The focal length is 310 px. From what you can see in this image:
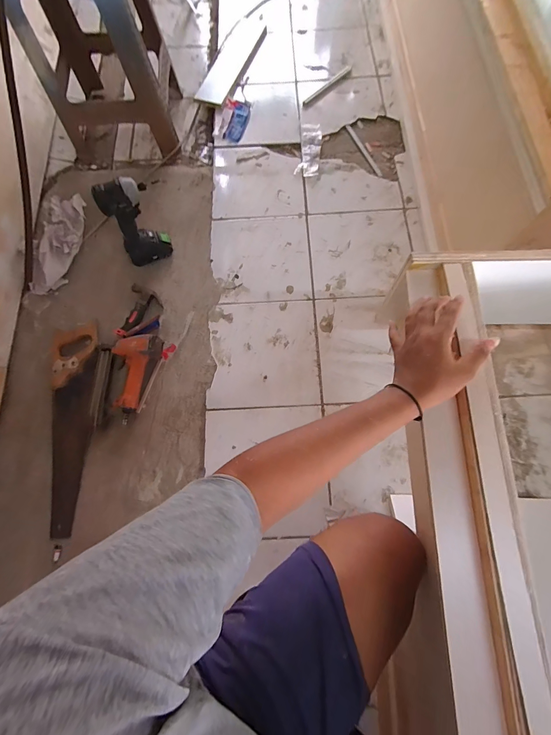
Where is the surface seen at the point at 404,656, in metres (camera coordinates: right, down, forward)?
(0.244, 0.546, 0.576)

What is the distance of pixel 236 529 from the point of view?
0.257 meters

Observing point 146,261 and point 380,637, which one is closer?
point 380,637

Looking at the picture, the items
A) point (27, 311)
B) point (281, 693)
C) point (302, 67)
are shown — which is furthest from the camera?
point (302, 67)

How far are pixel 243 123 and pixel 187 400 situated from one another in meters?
0.999

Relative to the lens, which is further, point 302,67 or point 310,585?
point 302,67

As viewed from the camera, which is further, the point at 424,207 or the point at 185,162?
the point at 185,162

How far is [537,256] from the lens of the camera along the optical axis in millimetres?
428

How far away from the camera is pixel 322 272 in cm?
88.9

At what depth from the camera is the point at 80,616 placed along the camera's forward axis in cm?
15.7

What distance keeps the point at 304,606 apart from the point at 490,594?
0.214 meters

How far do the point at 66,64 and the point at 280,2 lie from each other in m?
0.946

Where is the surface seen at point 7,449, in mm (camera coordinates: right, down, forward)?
(-683, 210, 779)

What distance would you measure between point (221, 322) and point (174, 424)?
0.305 m

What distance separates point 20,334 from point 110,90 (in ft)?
3.627

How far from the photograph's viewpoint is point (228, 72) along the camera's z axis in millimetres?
1172

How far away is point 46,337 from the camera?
84.4cm

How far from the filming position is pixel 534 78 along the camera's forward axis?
1.786 ft

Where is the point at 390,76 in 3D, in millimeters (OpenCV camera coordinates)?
(421, -1069, 1122)

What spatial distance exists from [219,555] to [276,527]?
510mm

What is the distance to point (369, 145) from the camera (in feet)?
3.468

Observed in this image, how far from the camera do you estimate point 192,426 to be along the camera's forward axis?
0.779m

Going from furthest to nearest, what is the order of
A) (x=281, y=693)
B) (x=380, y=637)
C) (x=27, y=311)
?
(x=27, y=311) → (x=380, y=637) → (x=281, y=693)
